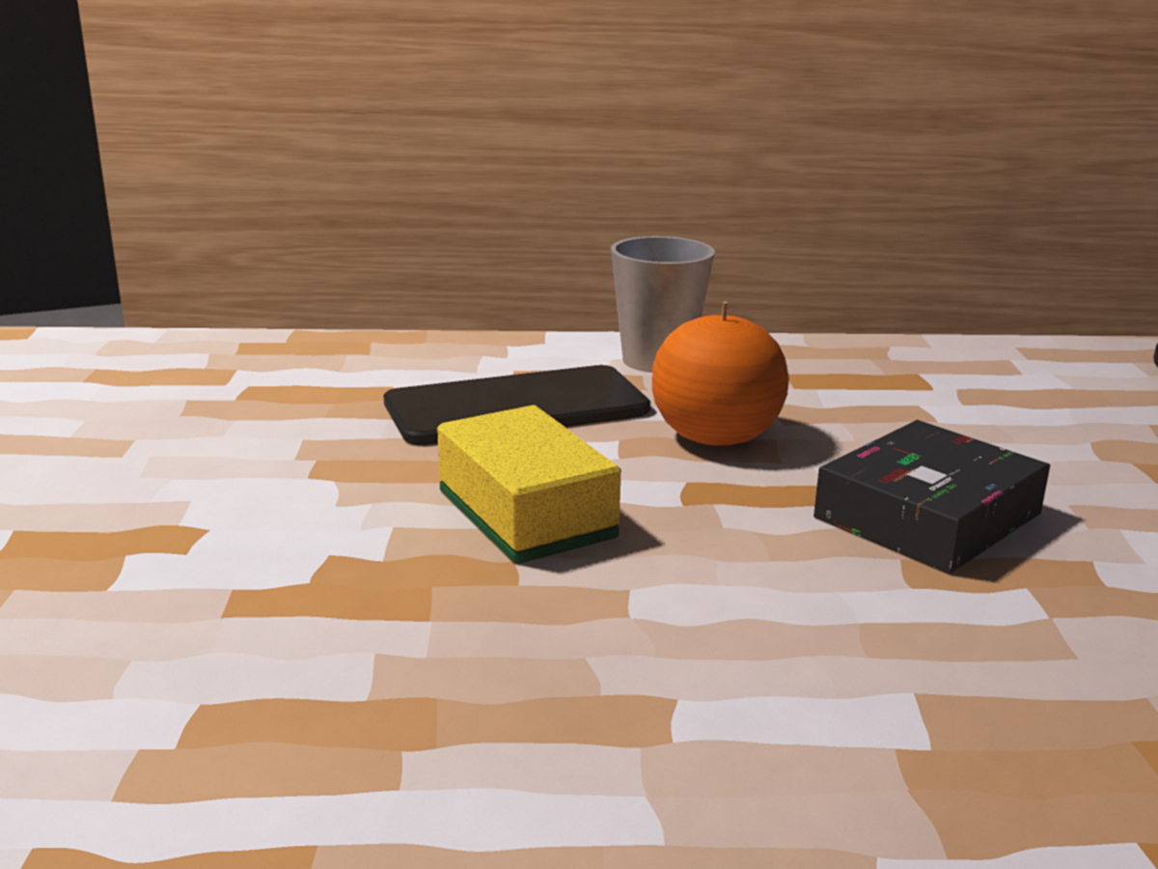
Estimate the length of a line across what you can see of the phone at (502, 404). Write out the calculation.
Real span ≈ 14.9 cm
Edge pixels: (392, 418), (638, 389)
Apparent span = √((638 − 392)² + (418 − 389)²) = 248 px
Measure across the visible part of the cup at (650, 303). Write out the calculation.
Real span ≈ 5.5 cm
Edge pixels: (618, 307), (704, 298)
Apparent span = √((704 − 618)² + (307 − 298)²) = 86 px
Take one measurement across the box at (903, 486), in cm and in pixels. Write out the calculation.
Real span ≈ 9.6 cm
Edge pixels: (830, 462), (1020, 525)
Apparent span = √((1020 − 830)² + (525 − 462)²) = 200 px
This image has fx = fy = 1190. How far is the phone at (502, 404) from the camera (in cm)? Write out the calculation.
Distance from the camera = focal length × real span / apparent span = 1190 × 14.9 / 248 = 71.5 cm
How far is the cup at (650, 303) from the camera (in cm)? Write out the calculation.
Distance from the camera = focal length × real span / apparent span = 1190 × 5.5 / 86 = 76.1 cm
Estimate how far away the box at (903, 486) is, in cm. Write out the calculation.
Distance from the camera = focal length × real span / apparent span = 1190 × 9.6 / 200 = 57.1 cm
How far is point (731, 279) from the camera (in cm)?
114.6
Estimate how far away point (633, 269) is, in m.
0.74
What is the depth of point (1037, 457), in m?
0.66
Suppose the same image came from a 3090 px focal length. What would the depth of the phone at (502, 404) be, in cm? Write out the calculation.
Distance from the camera = focal length × real span / apparent span = 3090 × 14.9 / 248 = 185.6 cm
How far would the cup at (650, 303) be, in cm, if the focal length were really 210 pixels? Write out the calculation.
Distance from the camera = focal length × real span / apparent span = 210 × 5.5 / 86 = 13.4 cm
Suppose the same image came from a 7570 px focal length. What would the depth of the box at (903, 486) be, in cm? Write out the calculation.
Distance from the camera = focal length × real span / apparent span = 7570 × 9.6 / 200 = 363.4 cm
